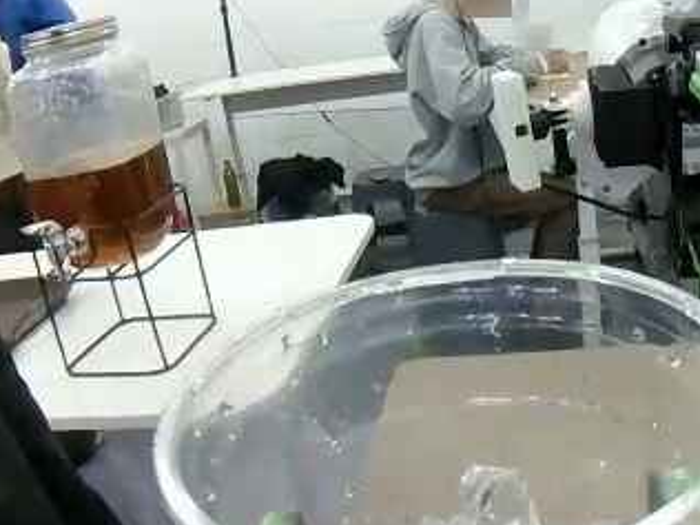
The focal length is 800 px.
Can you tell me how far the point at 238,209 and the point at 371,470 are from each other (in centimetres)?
367.1

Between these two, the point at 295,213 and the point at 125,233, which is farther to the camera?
the point at 295,213

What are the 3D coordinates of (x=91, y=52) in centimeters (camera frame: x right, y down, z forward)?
(-27.0, -21.6, 78.3)

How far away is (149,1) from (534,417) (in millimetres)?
4192

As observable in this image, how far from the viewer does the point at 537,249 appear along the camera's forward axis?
237.6 cm

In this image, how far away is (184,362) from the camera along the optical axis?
85.9 centimetres

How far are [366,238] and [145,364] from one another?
406mm

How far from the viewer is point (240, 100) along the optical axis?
3416 millimetres

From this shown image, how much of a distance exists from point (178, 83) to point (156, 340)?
3.422 m

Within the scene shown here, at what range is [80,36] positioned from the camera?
767 mm

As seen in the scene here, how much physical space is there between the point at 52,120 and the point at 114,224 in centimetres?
12.7

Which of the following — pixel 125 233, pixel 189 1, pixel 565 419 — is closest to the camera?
pixel 565 419

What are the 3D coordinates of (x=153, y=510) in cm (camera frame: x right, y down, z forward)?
(-57.3, 69.1, 216.1)

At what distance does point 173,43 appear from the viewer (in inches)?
158.18

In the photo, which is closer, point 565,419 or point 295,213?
point 565,419

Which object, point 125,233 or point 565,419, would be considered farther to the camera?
point 125,233

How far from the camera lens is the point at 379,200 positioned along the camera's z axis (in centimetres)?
320.0

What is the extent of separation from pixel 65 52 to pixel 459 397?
2.366ft

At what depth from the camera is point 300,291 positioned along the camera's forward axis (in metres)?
1.003

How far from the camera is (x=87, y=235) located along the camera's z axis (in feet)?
2.683

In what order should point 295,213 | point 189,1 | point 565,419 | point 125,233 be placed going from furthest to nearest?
1. point 189,1
2. point 295,213
3. point 125,233
4. point 565,419

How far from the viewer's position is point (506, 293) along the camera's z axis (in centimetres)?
16.0

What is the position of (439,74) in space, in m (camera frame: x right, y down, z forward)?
(0.246, -0.538, 2.225)
